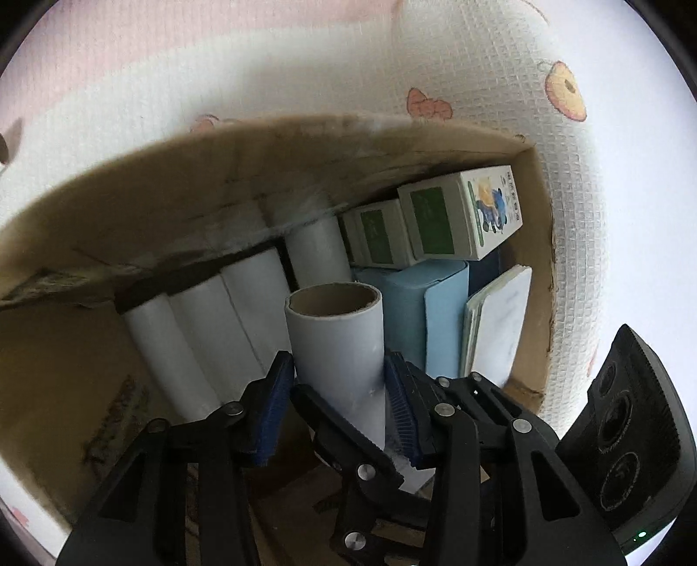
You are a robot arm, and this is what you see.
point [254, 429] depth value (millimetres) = 72
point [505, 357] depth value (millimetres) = 201
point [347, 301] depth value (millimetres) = 134
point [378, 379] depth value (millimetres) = 115
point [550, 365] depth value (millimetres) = 197
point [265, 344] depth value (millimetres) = 183
